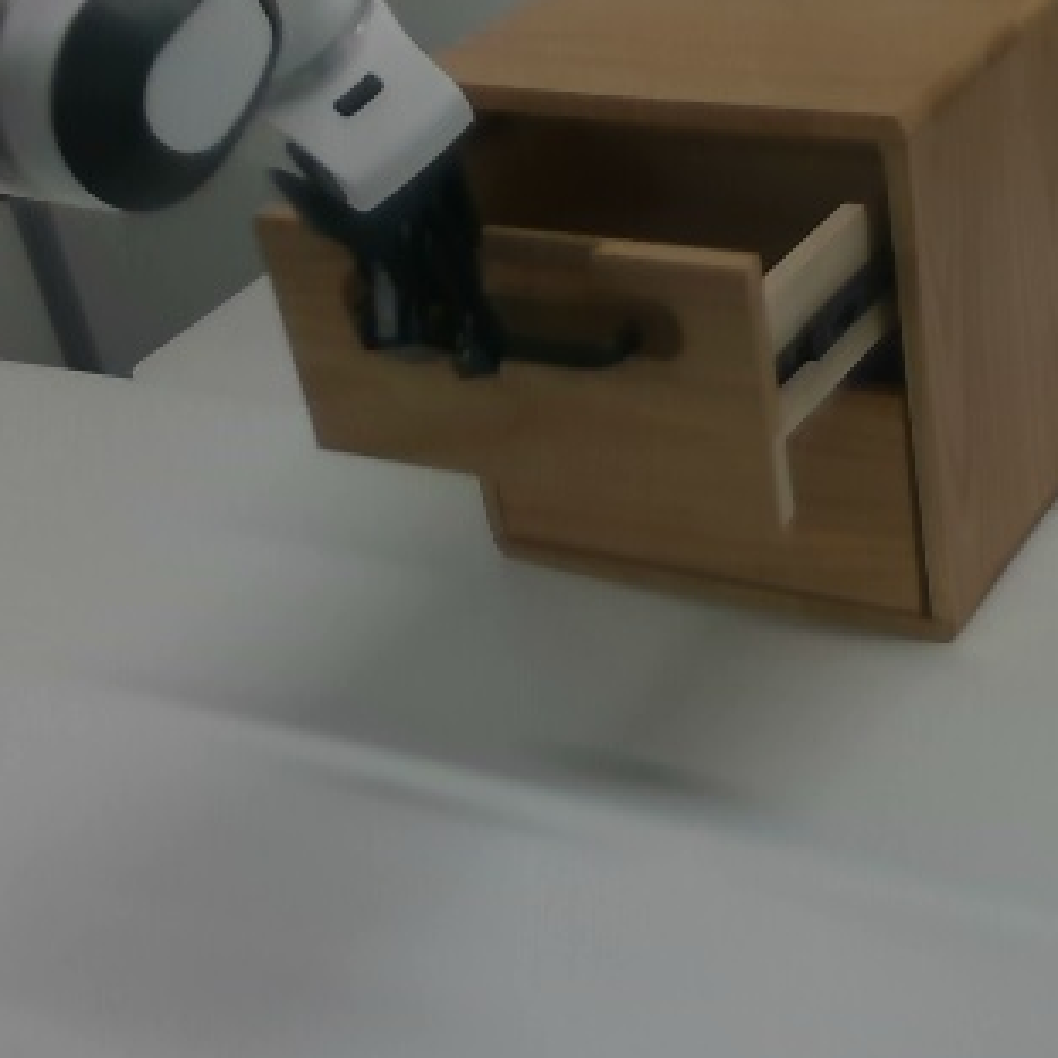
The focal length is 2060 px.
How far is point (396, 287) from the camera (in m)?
0.938
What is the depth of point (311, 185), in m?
0.891
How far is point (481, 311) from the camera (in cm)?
103.1
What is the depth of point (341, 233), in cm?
91.7
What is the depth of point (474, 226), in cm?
101.7
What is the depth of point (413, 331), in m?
0.932
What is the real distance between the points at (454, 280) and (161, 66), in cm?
24.7
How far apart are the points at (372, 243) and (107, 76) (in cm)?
20.0
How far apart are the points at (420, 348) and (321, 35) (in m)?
0.169
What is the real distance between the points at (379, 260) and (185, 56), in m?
0.191
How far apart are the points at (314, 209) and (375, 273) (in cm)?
4.5
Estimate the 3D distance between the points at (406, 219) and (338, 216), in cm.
3.0
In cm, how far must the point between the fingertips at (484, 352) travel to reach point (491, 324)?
1.4
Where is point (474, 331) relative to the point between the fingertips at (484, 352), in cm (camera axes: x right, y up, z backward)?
0.0, 0.6, 3.8
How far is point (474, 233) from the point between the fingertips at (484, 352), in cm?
6.2
